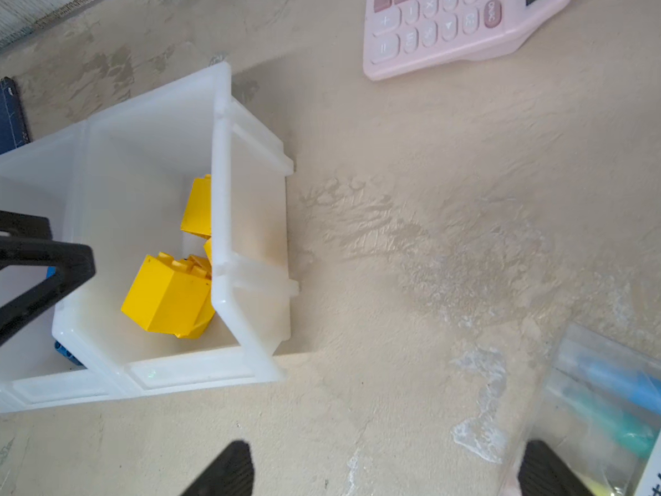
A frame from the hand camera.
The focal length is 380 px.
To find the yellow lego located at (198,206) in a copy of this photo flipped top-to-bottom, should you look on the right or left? left
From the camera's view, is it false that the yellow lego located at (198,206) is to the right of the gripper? yes
